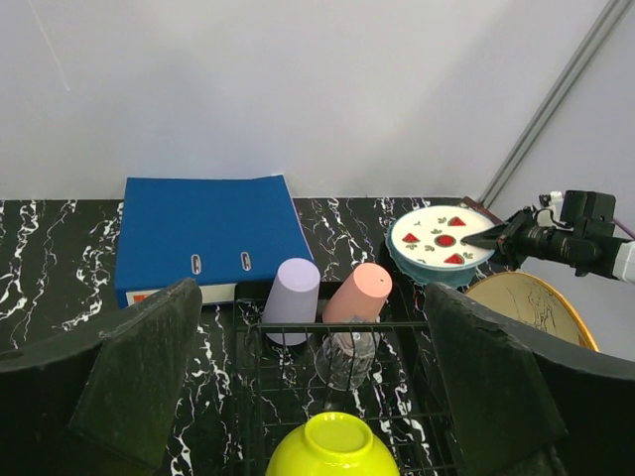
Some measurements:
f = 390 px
Input: How far is the spot at pixel (568, 246) to the spot at pixel (433, 256)? Answer in centimetres.
Output: 22.4cm
Input: Check: the spot at pixel (428, 445) nearer than 110cm to camera? Write 1 for yes and 0 for no.
Output: 1
Input: Checking: how far is the spot at pixel (312, 410) from my camera right now? Answer in centimetres.
Output: 57.1cm
Input: Along the viewing direction, how far away is the spot at pixel (433, 256)? Answer in centimetres.
Output: 73.7cm
Input: If I'm looking through this camera, how far away is the spot at pixel (568, 246)? Answer in centimetres.
Output: 58.4cm
Input: Q: distance between the spot at pixel (211, 255) and the spot at pixel (390, 379)? Answer in centimetres.
Output: 35.7cm
